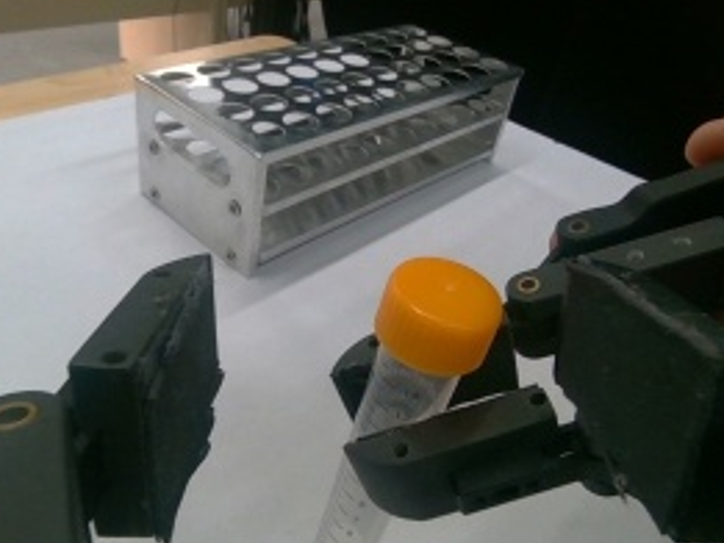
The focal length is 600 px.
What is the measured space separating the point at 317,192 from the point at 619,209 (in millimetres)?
191

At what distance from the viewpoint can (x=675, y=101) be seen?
98.0 centimetres

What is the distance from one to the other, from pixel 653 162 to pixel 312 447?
0.973 m

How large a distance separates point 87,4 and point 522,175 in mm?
1441

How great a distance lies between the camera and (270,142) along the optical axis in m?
0.282

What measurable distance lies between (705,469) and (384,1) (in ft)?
4.635

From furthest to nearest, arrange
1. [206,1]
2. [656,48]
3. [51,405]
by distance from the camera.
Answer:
[206,1], [656,48], [51,405]

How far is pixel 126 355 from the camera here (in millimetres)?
73

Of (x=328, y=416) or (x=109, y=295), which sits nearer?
(x=328, y=416)

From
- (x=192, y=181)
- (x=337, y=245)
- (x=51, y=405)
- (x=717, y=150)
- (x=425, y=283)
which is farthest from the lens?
(x=337, y=245)

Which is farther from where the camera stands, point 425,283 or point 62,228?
point 62,228

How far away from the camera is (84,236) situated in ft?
1.043

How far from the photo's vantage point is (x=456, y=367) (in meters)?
0.104

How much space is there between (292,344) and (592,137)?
37.94 inches

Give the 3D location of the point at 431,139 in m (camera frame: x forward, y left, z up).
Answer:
(0.383, -0.043, 0.082)

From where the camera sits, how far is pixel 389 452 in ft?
0.368

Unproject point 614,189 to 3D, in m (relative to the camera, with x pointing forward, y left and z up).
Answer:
(0.468, -0.190, 0.061)

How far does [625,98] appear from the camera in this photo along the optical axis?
3.387ft

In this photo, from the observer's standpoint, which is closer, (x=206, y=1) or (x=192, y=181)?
(x=192, y=181)

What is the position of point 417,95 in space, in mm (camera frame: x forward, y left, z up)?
(355, -32, 102)

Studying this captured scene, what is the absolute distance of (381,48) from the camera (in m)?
0.412

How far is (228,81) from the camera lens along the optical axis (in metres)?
0.327

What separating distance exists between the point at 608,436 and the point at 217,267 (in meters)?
0.257
